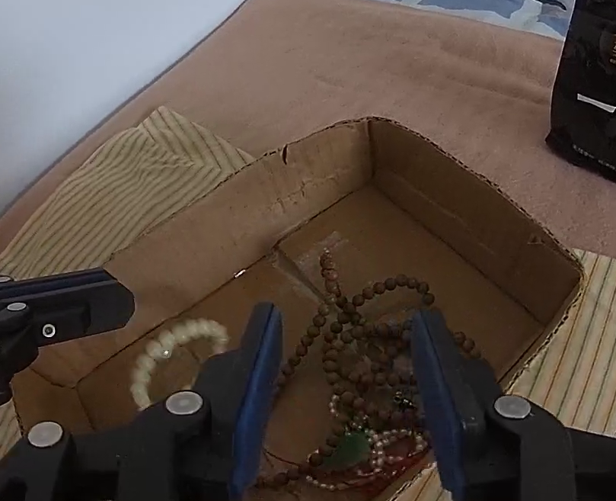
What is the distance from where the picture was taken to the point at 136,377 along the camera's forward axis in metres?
0.26

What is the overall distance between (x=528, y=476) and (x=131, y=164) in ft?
1.27

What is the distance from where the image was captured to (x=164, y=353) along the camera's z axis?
0.876ft

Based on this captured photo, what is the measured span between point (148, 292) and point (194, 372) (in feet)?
0.17

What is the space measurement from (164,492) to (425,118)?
359mm

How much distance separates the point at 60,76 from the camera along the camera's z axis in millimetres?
388

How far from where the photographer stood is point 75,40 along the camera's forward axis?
38.1cm

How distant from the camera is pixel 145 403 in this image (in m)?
0.25

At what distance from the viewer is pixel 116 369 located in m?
0.26

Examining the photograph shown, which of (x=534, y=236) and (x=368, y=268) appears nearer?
(x=534, y=236)

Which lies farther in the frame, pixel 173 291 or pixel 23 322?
pixel 173 291

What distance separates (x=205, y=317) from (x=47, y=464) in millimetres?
218

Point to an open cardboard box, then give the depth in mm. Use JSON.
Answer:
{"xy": [496, 231], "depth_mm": 239}

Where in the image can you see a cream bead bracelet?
(173, 353)

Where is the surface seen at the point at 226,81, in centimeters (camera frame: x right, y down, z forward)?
(-8.2, -16.4, 43.8)

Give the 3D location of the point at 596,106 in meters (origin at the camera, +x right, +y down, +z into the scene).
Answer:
(0.201, -0.096, 0.272)

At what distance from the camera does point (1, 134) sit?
1.191 ft

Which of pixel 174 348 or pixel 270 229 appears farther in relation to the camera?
pixel 270 229

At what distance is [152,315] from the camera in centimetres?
27.2
